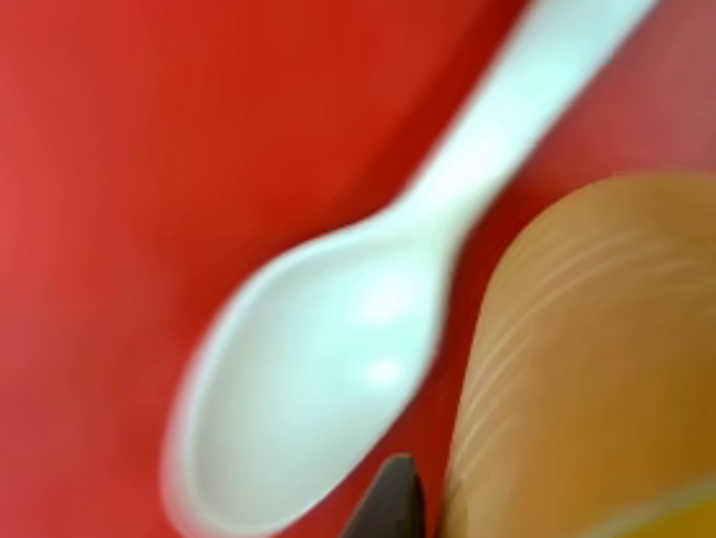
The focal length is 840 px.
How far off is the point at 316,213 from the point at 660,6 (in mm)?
72

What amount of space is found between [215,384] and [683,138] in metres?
0.09

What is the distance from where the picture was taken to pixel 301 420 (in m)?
0.13

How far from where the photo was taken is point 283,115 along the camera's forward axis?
135mm

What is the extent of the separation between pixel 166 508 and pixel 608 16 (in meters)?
0.11

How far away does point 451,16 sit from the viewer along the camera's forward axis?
13.6 centimetres

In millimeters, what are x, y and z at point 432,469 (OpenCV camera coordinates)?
(14, 35, 150)

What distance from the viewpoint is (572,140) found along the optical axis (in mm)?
144

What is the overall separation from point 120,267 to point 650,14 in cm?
10.0

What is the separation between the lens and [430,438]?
5.85 inches

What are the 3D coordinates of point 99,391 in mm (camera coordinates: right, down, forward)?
(-40, 19, 138)

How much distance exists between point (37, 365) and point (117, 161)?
34 millimetres

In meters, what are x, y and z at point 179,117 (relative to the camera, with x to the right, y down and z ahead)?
(-0.027, -0.024, 0.132)

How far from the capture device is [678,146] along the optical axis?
0.485ft

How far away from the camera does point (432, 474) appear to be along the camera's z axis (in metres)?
0.15

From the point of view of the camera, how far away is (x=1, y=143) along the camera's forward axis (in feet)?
0.42

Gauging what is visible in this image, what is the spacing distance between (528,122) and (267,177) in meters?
0.04

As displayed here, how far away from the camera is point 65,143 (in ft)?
0.43
